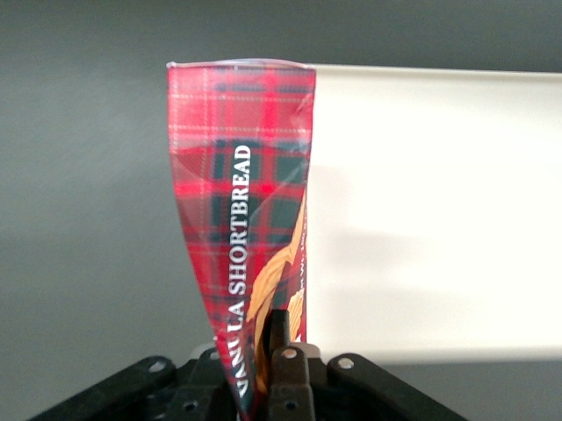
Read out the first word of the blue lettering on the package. The lettering is white, not blue.
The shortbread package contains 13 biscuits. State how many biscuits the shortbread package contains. The shortbread package contains 13 biscuits.
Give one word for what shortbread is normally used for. Eating
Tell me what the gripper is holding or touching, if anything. The gripper is holding a red tartan package of vanilla shortbread.
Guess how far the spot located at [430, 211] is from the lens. 32.7 cm
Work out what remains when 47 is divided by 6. A remainder of 5
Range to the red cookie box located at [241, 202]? 9.7 cm
